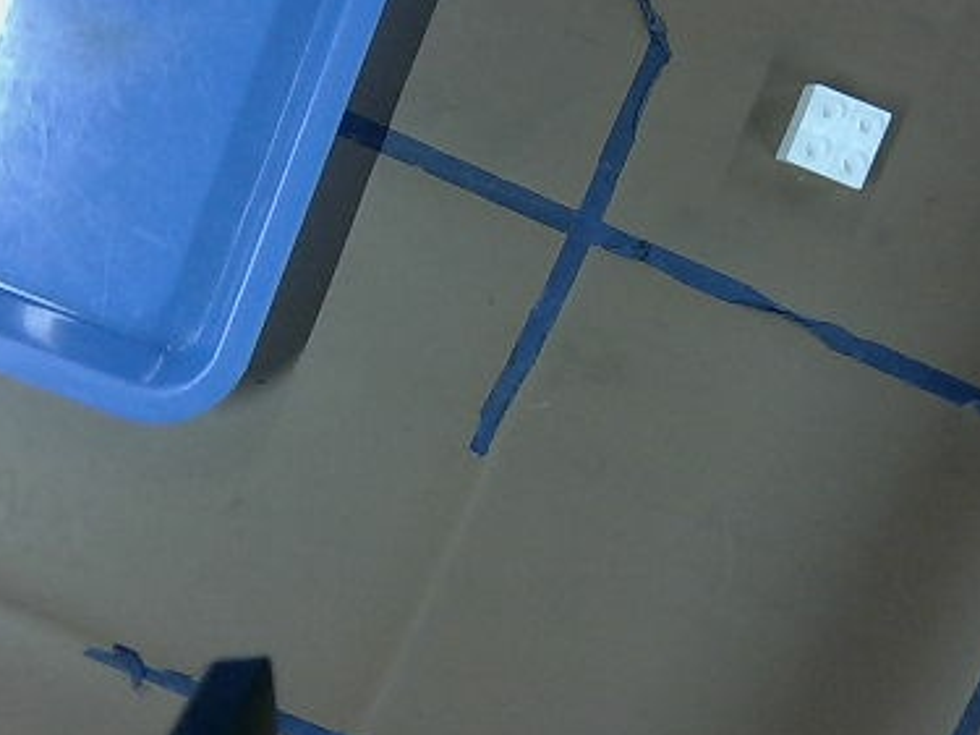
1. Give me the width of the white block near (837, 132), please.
0.03 m wide.
